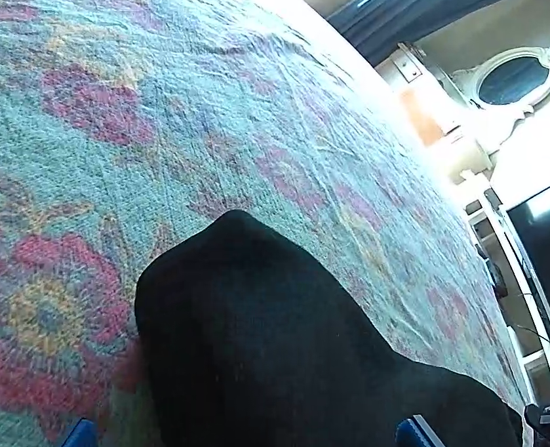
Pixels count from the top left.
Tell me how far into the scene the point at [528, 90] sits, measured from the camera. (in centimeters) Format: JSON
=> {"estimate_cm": 245.1}
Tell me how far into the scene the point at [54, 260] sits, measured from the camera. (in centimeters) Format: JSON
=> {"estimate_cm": 11.7}
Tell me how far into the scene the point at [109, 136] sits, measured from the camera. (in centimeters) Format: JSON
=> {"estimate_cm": 17.2}
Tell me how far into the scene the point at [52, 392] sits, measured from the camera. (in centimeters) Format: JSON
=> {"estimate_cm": 9.1}
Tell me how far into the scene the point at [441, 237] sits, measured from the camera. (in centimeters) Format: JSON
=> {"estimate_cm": 66.9}
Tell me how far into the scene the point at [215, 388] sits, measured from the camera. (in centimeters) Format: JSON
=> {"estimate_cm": 10.2}
